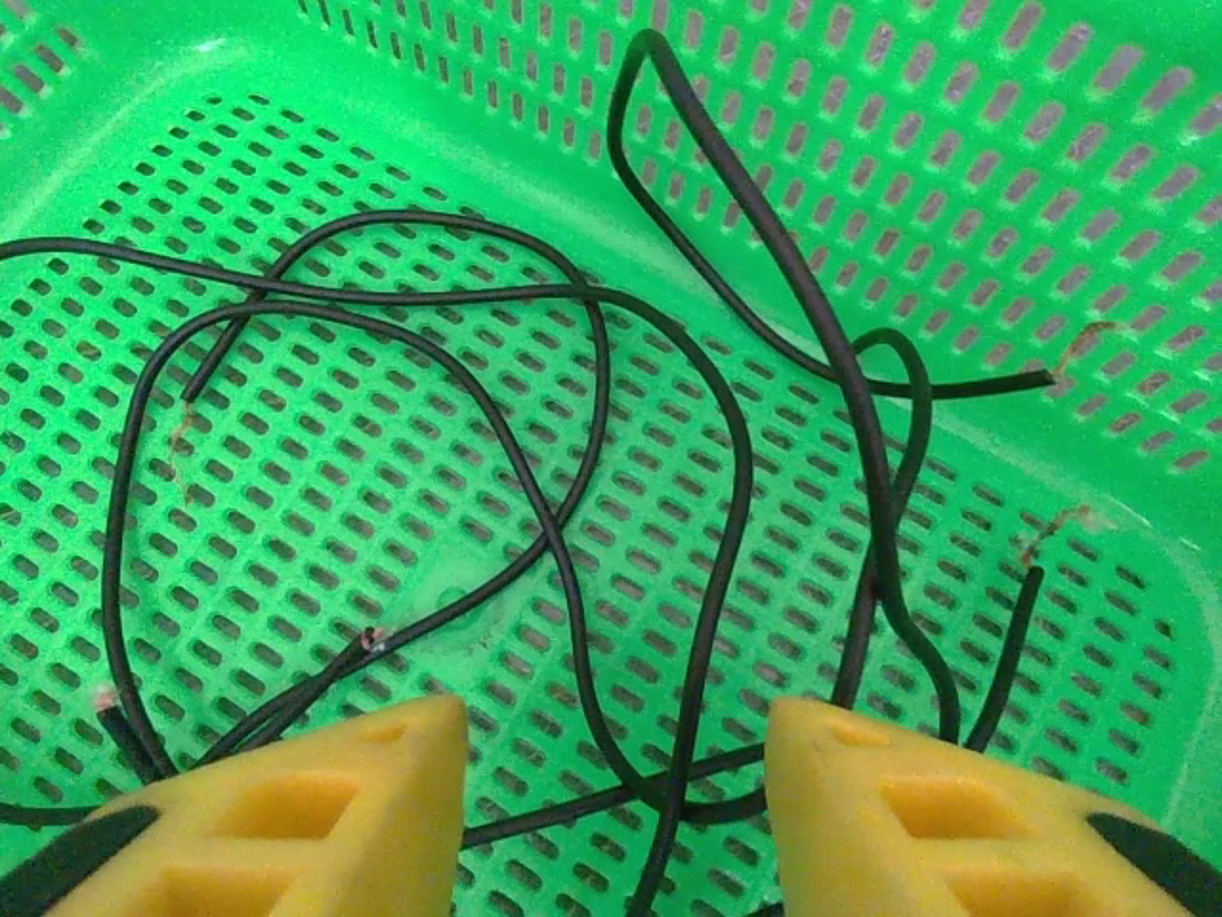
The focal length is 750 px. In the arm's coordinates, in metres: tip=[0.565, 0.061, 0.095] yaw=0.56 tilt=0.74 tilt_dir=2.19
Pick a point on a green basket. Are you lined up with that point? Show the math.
Green basket: at (955, 117)
Spot straight below the gripper: (637, 707)
Gap right in the picture ≈ 0.056 m
Gap up in the picture ≈ 0.096 m
Picture right, in the arm's axes = (cos(yaw), sin(yaw)) = (cos(0.56), sin(0.56)) = (0.847, 0.531)
Picture up, in the arm's axes = (-sin(yaw), cos(yaw)) = (-0.531, 0.847)
Move = gap right * picture right + gap up * picture up = 0.056 * (0.847, 0.531) + 0.096 * (-0.531, 0.847) = (-0.004, 0.111) m
Target = tip + move = (0.565, 0.061) + (-0.004, 0.111) = (0.561, 0.172) m
Distance to move = sqrt((-0.004)^2 + 0.111^2) = 0.111 m
Lined up (within 0.02 m)? 0.111 >= 0.02, so no
